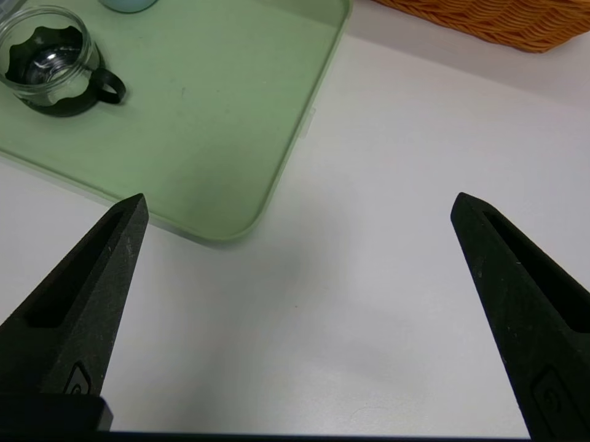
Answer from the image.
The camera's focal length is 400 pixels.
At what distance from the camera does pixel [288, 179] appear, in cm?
31.8 cm.
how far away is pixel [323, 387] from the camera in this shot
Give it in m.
0.272 m.
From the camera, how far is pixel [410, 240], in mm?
309 mm.
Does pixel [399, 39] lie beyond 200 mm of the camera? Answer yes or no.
Yes.
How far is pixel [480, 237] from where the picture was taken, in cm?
10.5 cm.
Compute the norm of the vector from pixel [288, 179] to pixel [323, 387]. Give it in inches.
6.1 in.
